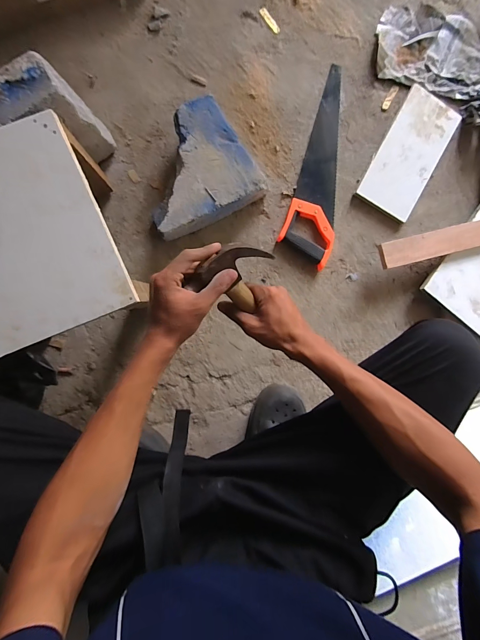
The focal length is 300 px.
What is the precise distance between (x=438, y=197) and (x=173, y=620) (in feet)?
2.867

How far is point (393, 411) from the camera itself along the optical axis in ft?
1.139

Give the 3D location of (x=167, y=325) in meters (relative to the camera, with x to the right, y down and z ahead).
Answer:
(-0.083, 0.006, 0.346)

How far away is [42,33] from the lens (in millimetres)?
598

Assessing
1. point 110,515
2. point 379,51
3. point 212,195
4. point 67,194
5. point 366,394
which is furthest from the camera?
point 379,51

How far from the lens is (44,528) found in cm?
28.2

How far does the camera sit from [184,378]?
67.8cm

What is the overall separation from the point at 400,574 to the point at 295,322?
0.572m

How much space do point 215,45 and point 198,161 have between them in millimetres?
283

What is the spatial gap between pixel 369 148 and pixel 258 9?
0.375m

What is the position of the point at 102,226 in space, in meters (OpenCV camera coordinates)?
(-0.200, -0.137, 0.442)

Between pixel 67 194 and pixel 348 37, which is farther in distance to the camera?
pixel 348 37

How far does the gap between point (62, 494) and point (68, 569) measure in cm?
6.5

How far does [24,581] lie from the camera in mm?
261

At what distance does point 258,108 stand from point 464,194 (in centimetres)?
51.5

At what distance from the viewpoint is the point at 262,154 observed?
661 mm

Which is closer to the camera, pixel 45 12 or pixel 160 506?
pixel 160 506

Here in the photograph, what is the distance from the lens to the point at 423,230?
71.2 centimetres

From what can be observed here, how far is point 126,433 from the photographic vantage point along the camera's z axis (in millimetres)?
332

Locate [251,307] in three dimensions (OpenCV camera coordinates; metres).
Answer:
(0.015, -0.017, 0.403)

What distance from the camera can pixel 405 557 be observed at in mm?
593

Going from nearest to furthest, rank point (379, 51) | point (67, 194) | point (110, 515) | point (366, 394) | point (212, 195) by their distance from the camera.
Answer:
point (110, 515)
point (366, 394)
point (67, 194)
point (212, 195)
point (379, 51)

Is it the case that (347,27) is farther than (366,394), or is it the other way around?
(347,27)
